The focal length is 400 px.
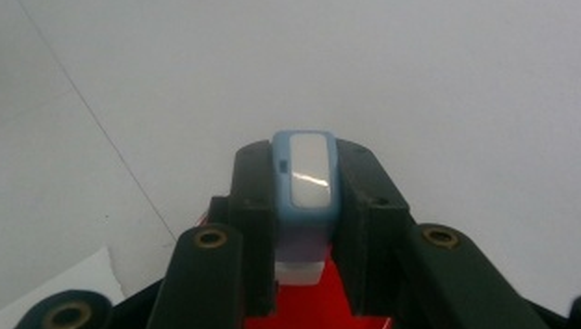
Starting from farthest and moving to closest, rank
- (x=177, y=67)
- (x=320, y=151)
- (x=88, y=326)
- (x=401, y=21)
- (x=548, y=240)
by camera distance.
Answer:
(x=401, y=21), (x=177, y=67), (x=548, y=240), (x=320, y=151), (x=88, y=326)

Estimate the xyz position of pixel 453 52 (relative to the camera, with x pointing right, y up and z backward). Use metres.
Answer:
(0.092, 0.063, -0.232)

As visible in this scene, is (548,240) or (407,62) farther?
(407,62)

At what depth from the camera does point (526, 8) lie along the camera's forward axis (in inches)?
10.14

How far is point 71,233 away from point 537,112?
22.7cm

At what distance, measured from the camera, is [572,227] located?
0.173 meters

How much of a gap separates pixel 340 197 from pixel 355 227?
0.038 ft

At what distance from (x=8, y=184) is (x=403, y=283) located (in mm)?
180

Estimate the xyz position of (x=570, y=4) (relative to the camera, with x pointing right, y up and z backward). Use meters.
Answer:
(0.176, 0.101, -0.261)

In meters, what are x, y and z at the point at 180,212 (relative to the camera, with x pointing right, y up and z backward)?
(-0.047, -0.021, -0.171)

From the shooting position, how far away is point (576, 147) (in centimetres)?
19.6

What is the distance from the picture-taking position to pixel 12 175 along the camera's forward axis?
17.9 cm

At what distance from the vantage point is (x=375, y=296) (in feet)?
0.260

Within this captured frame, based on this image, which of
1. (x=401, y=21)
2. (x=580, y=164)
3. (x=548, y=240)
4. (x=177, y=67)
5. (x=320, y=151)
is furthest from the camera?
(x=401, y=21)

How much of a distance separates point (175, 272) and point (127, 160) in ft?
0.454

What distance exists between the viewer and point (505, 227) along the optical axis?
172mm

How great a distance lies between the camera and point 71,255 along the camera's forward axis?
159 millimetres

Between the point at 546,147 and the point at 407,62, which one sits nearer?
the point at 546,147

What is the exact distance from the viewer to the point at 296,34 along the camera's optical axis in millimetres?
239

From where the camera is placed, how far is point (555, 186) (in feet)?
0.604

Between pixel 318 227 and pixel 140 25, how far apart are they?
0.207 m
